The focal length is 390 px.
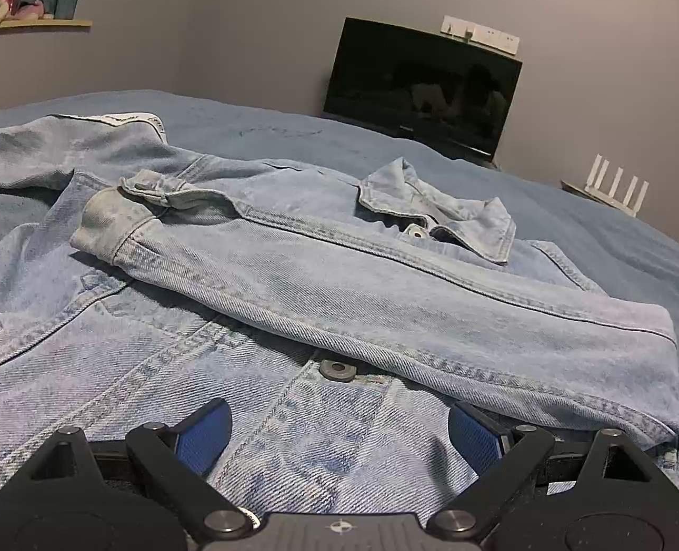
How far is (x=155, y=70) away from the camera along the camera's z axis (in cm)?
195.6

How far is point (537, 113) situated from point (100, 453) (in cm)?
181.6

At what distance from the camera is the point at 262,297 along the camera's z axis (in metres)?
0.222

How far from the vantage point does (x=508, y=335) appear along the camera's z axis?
0.788ft

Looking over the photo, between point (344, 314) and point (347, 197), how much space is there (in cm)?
20.1

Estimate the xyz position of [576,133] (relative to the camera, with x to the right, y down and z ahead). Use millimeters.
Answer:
(1017, -642, 1413)

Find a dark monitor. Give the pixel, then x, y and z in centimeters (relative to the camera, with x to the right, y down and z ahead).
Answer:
(422, 89), at (33.9, -77.9, 148.2)

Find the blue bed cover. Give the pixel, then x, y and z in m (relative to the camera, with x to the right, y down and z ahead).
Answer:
(654, 262), at (0.544, -0.038, 0.525)

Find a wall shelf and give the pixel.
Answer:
(43, 23)

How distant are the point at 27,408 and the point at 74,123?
36.3 cm

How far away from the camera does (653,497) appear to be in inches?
1.84

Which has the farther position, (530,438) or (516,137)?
(516,137)

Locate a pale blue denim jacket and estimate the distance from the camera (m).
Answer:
[286,283], 0.238 m

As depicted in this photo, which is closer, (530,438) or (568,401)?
(530,438)

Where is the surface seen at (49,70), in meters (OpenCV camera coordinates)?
(-1.459, -1.094, 1.398)

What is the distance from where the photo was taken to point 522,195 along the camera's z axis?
66.7 cm

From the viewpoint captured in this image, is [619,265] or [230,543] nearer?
[230,543]

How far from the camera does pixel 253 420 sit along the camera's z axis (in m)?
0.144

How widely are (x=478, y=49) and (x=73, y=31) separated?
6.425 feet

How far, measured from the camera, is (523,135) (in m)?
1.505

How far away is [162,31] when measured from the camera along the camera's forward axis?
1.865 m

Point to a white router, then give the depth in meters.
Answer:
[612, 189], 1.410 meters
